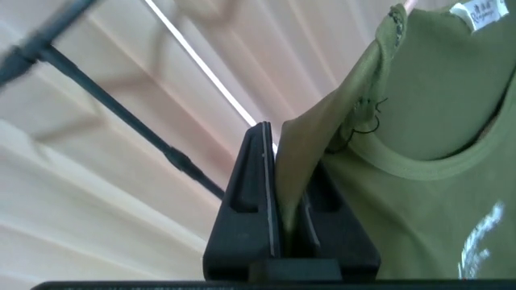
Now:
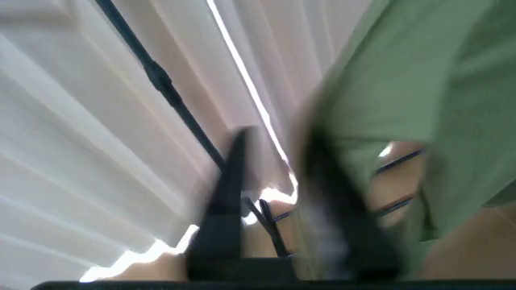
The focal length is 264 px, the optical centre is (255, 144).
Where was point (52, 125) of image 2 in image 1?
[97, 207]
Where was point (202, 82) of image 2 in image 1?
[219, 142]
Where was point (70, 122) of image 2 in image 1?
[111, 203]
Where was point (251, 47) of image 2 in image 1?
[256, 106]
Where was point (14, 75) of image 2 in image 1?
[62, 175]
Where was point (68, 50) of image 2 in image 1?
[101, 144]
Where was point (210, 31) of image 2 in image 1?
[216, 101]
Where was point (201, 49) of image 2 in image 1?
[211, 116]
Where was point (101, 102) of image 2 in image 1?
[134, 180]
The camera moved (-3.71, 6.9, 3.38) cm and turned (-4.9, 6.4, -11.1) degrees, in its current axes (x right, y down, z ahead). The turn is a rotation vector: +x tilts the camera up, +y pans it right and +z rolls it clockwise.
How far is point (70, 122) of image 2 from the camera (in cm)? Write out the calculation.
Match in image 1: (111, 203)
Lens distortion: small
Corrected for the turn = (111, 203) rotated by (4.9, -6.4, 11.1) degrees = (65, 150)
Parallax in y = 150 − 122 = 28 px
Pixels from centre = 150 − 144 = 6 px
Depth = (focal length × move down − pixels from centre × move ahead) ÷ parallax = (264 × 6.9 − 6 × 3.38) ÷ 28 = (1821.6 − 20.28) ÷ 28 = 1801.32 ÷ 28 = 64.3 cm
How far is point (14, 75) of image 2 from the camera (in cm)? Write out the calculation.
Match in image 1: (62, 175)
Lens distortion: small
Corrected for the turn = (62, 175) rotated by (4.9, -6.4, 11.1) degrees = (12, 110)
Parallax in y = 110 − 75 = 35 px
Pixels from centre = 110 − 144 = -34 px
Depth = (focal length × move down − pixels from centre × move ahead) ÷ parallax = (264 × 6.9 − (-34) × 3.38) ÷ 35 = (1821.6 − (-114.92)) ÷ 35 = 1936.52 ÷ 35 = 55.3 cm
